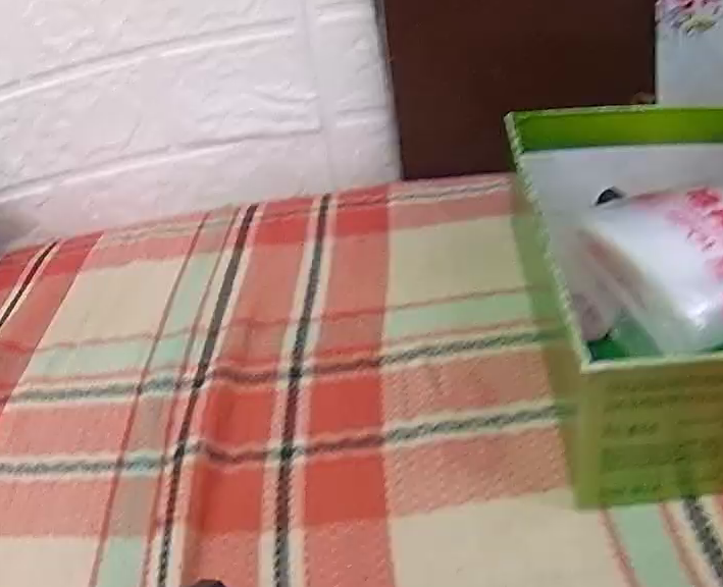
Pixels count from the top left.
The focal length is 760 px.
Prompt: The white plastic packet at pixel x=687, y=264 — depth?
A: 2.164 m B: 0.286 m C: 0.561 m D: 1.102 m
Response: B

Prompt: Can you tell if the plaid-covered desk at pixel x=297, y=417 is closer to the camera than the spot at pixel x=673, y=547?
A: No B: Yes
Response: A

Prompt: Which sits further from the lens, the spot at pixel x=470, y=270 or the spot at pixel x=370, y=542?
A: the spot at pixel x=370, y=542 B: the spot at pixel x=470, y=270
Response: B

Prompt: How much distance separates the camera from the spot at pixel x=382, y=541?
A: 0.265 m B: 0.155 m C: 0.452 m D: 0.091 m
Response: A

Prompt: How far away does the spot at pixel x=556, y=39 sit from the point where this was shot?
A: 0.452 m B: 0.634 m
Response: A

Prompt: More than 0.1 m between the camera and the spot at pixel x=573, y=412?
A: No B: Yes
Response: B

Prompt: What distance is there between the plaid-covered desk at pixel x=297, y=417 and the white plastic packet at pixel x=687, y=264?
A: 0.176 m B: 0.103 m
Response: A

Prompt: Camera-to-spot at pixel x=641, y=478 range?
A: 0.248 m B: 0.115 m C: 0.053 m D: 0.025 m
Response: A

